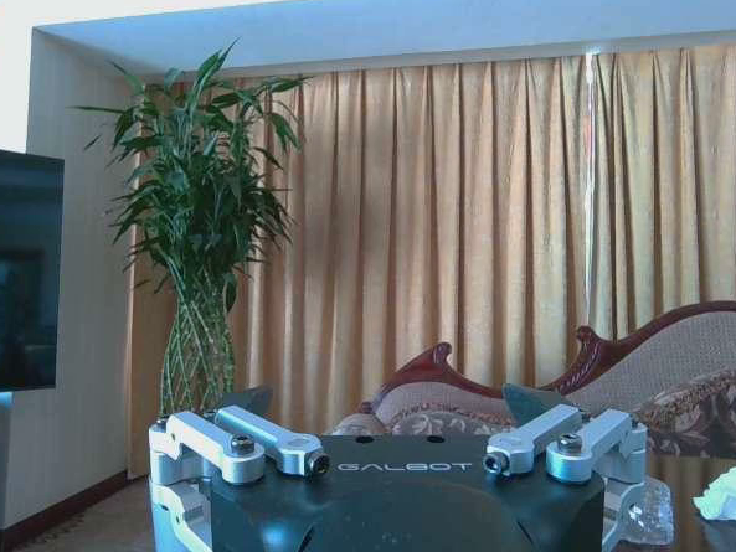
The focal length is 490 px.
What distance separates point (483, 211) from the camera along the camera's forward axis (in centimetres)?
255.0

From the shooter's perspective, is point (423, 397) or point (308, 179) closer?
point (423, 397)

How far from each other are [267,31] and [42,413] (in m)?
2.023

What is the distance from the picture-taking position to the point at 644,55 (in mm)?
2506

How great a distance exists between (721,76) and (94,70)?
10.440 ft

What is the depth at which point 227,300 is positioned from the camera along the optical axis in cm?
225.1

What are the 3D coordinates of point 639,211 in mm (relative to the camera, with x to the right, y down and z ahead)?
(1364, -324, 2455)

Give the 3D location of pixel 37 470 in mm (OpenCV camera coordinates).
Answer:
(-1502, 887, 2187)

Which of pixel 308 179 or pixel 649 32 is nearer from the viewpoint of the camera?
pixel 649 32

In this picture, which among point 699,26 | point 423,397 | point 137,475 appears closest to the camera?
point 423,397

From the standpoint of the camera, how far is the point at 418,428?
1.711m

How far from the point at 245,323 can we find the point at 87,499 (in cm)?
118.5

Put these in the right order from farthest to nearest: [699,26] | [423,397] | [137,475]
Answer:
[137,475] > [699,26] > [423,397]

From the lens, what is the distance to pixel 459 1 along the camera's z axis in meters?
1.963

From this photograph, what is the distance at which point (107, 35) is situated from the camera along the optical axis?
2.222 metres

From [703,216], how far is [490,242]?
3.399 ft

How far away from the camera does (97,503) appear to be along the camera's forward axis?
98.44 inches

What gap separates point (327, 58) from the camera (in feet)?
8.075

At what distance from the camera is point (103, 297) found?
2.607 meters

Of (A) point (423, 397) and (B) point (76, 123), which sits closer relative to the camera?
(A) point (423, 397)

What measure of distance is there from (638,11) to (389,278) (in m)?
1.620

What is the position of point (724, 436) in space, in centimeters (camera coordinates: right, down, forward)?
(113.9, 51.2, 155.6)

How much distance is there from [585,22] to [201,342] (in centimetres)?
213.6
